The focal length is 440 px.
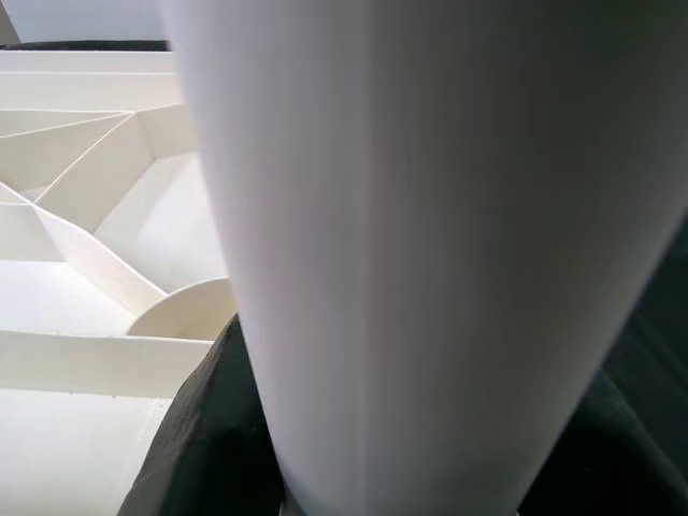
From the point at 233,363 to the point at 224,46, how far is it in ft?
0.141

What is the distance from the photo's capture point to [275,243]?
0.175ft

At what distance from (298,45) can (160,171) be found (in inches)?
11.17

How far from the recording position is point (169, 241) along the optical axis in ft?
0.778

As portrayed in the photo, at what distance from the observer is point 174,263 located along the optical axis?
0.727 ft

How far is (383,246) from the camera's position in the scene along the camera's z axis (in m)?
0.048

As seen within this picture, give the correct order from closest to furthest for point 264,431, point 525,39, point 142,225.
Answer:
point 525,39
point 264,431
point 142,225

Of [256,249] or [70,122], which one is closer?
[256,249]

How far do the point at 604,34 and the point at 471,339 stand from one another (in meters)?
0.033

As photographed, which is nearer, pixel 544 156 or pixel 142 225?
pixel 544 156

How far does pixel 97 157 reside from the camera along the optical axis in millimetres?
266

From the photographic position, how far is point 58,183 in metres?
0.240

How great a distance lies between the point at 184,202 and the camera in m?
0.270

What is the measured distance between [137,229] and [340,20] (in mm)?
238

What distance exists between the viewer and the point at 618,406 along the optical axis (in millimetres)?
63

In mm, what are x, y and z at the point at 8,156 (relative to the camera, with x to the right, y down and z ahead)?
(-207, -59, 266)

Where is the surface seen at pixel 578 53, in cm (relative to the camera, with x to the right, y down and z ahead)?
(2.1, -1.7, 3.8)

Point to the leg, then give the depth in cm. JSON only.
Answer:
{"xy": [430, 247], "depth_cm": 4.7}
